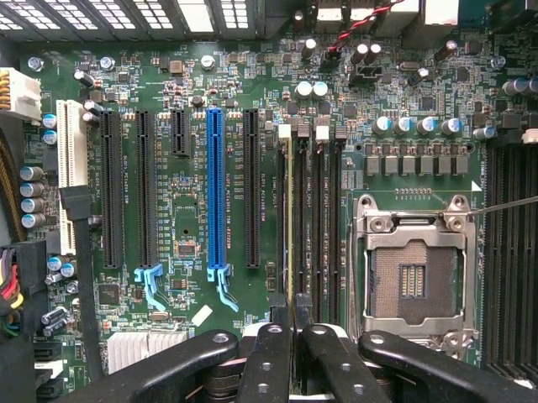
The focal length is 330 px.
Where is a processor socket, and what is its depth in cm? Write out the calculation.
Pixel: (412, 269)
Edges: (355, 277), (475, 274)
Apparent span = sqrt((475 - 355)**2 + (277 - 274)**2) = 120 px
Real span ~ 7.4 cm
Depth = focal length * real span / apparent span = 330 * 7.4 / 120 = 20.4 cm
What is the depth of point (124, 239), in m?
0.200
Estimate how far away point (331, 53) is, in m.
0.180
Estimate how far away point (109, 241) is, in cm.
19.5
